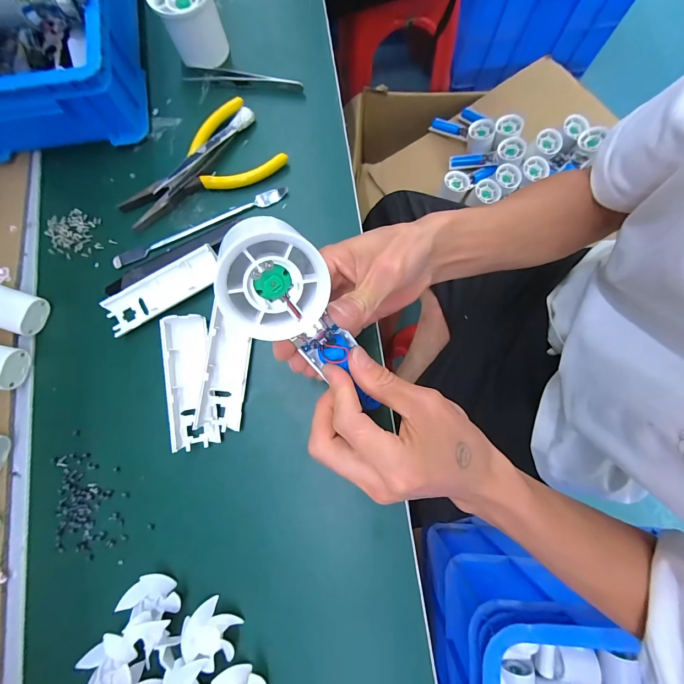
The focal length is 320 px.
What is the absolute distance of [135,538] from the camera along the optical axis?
0.812 ft

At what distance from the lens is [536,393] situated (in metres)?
0.41

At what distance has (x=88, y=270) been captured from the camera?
11.40 inches

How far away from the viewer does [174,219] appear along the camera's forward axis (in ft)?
0.97

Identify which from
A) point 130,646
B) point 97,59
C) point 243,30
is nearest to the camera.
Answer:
point 130,646

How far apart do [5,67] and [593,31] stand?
1.41 m

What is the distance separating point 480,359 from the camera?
45.9 cm

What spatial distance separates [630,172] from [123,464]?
47.8 cm

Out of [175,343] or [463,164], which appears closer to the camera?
[175,343]

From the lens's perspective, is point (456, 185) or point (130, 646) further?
point (456, 185)

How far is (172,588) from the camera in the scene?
0.24 m

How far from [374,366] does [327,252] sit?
88 millimetres

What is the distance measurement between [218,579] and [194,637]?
0.03 meters

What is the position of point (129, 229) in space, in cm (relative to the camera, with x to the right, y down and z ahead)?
(-19.3, -10.3, 29.3)

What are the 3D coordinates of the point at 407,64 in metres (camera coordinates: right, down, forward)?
(0.231, -0.975, 1.130)

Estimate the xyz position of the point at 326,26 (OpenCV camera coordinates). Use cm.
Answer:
(-1.5, -31.9, 32.5)

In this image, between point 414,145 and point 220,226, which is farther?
point 414,145

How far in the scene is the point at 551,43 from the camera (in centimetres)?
97.9

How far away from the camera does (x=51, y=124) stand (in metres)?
0.28

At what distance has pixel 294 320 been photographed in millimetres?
179

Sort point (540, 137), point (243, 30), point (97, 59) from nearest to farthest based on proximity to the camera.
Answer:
point (97, 59), point (243, 30), point (540, 137)

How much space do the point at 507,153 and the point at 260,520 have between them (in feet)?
2.78
